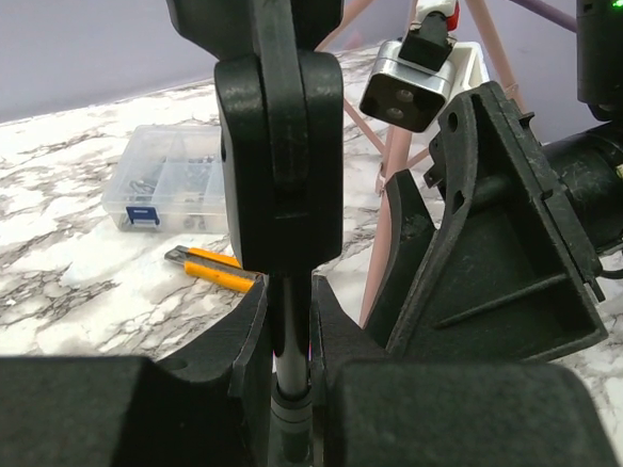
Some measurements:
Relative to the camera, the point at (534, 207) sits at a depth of 14.6 cm.
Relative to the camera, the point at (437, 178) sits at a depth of 21.7 cm.
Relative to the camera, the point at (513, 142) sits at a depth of 15.2 cm.
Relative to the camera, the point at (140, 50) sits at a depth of 59.3 cm.
